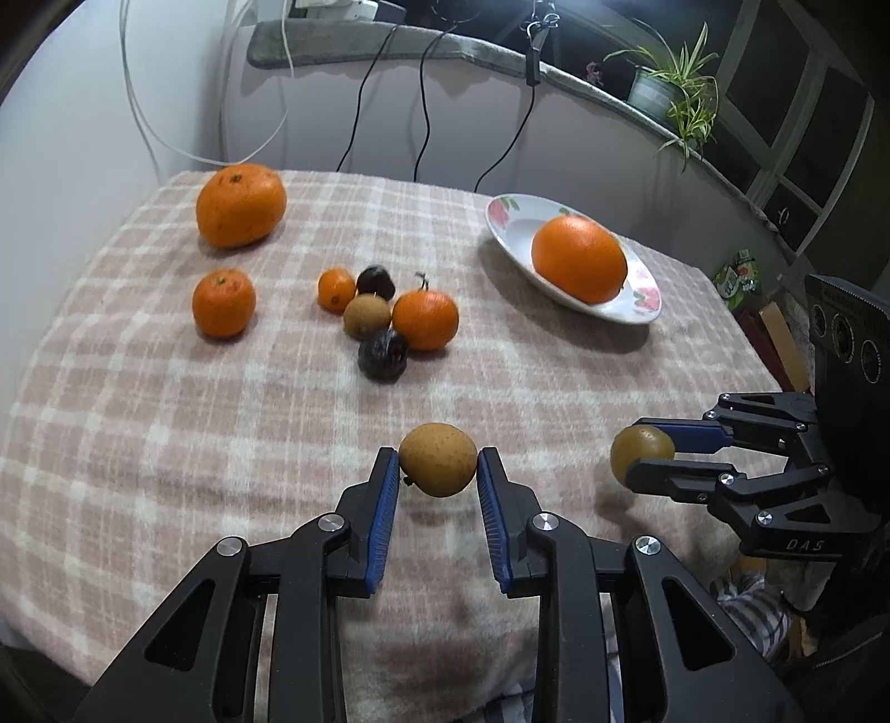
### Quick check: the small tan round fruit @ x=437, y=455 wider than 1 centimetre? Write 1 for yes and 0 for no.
1

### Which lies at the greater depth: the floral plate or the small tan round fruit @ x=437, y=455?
The floral plate.

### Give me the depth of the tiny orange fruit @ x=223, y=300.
15.0 centimetres.

